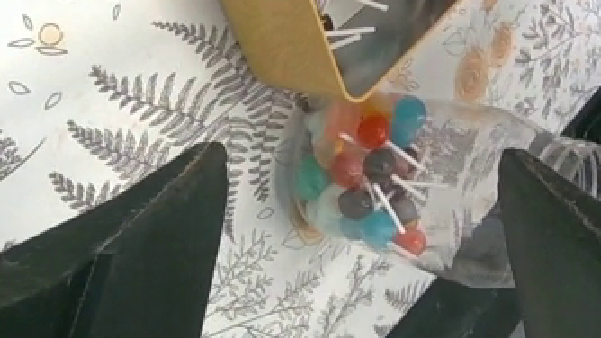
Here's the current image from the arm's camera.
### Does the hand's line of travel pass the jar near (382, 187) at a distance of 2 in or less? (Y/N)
N.

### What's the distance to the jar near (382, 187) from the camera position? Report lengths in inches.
I'd say 11.5 in.

